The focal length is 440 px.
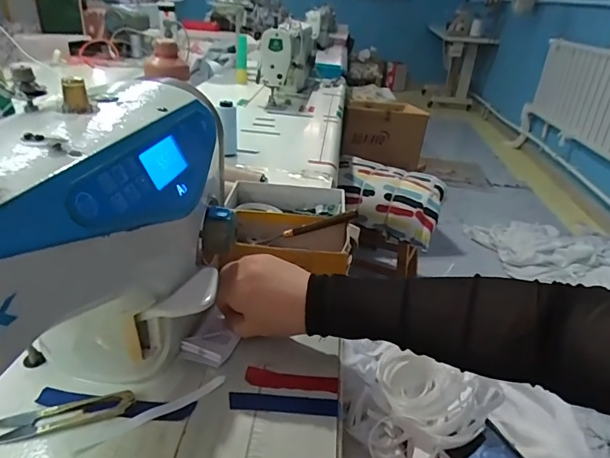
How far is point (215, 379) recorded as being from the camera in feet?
1.254

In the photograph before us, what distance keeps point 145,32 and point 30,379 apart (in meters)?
1.905

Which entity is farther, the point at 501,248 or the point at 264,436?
the point at 501,248

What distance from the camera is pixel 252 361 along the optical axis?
401mm

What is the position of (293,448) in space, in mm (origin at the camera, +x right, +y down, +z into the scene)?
(-9, 166, 336)

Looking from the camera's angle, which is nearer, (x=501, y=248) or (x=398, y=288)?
(x=398, y=288)

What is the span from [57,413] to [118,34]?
196.7cm

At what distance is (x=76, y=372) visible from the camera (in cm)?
38.4

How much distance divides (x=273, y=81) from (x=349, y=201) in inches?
19.69

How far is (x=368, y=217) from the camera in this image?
158.3cm

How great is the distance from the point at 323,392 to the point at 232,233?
0.521 ft

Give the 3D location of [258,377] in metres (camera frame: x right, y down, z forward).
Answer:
(-0.041, 0.131, 0.390)

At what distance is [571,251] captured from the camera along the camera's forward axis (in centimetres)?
209.4

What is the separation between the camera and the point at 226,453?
32.7cm

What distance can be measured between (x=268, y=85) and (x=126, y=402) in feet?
3.881

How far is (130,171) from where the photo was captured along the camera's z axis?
0.275 m

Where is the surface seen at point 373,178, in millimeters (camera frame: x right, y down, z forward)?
(253, -186, 1635)

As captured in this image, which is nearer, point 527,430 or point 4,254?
point 4,254

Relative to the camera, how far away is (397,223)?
154.7cm

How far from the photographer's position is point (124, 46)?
1960 millimetres

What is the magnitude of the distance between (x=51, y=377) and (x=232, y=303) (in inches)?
6.41

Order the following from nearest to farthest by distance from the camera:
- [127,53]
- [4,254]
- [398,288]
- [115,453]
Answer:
[4,254]
[115,453]
[398,288]
[127,53]

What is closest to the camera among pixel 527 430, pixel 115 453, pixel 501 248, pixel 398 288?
pixel 115 453
